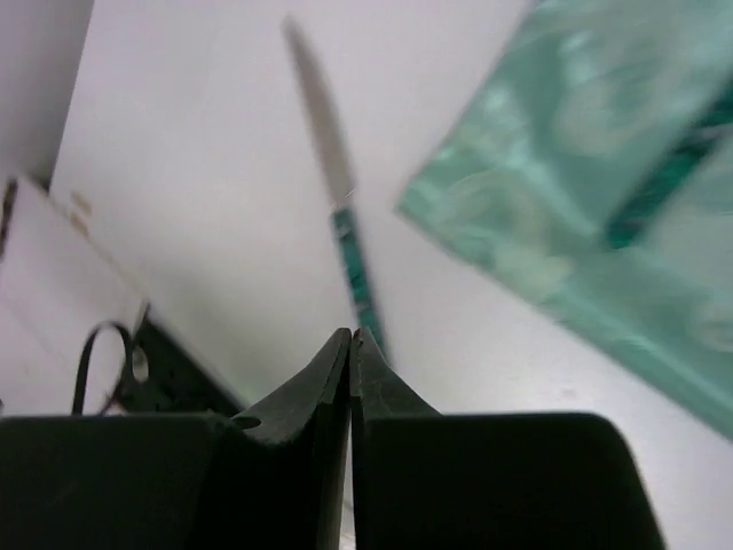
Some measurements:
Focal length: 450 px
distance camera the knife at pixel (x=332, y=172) 0.263m
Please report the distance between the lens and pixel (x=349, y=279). 0.270m
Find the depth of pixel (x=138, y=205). 0.345m
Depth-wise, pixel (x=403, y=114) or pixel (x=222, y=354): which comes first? pixel (x=403, y=114)
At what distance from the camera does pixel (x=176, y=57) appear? 0.301m
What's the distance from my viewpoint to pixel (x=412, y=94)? 0.234m
